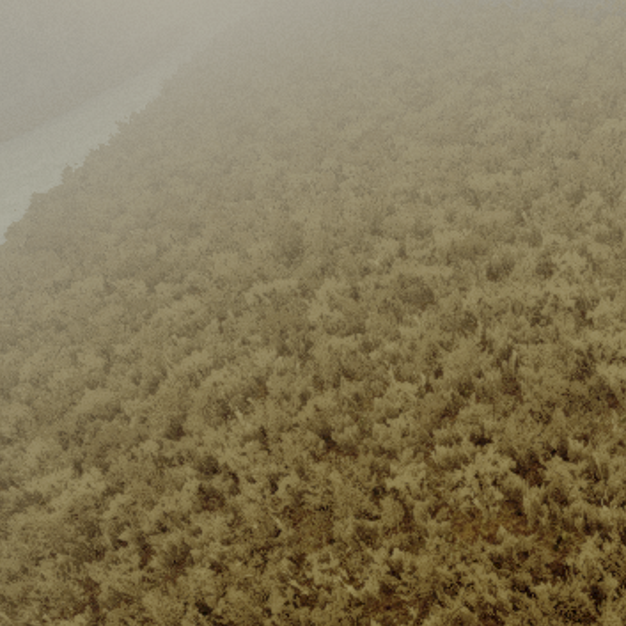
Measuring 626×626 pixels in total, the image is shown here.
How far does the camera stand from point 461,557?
528 cm

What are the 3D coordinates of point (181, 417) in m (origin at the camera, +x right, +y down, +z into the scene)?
(-1.91, 1.60, 8.70)

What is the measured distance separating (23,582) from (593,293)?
313 inches

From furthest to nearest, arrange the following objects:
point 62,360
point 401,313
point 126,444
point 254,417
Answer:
1. point 62,360
2. point 401,313
3. point 126,444
4. point 254,417

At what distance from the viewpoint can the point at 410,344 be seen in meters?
8.11

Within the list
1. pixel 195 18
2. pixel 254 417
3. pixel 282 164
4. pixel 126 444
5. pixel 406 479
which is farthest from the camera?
pixel 195 18

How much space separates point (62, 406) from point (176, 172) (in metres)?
12.1

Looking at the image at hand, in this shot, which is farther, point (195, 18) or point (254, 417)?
point (195, 18)

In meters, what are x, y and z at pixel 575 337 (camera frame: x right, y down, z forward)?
(3.07, 0.28, 6.29)

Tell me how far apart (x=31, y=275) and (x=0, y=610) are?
10.7 metres

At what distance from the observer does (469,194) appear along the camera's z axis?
38.3 feet

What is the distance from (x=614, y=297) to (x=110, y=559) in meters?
7.37

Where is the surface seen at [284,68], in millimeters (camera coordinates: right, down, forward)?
(-1063, -11323, 29222)

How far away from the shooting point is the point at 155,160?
22.0m

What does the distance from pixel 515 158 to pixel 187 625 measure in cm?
1091

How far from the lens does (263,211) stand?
577 inches

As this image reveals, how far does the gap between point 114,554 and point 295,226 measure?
26.2 feet

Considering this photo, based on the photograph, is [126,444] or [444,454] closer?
[444,454]

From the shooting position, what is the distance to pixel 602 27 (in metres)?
17.0

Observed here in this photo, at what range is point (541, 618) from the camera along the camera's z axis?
4.18m

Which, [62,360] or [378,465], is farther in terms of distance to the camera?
[62,360]

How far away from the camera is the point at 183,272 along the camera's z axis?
1325 cm

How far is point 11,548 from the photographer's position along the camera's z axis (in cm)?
760
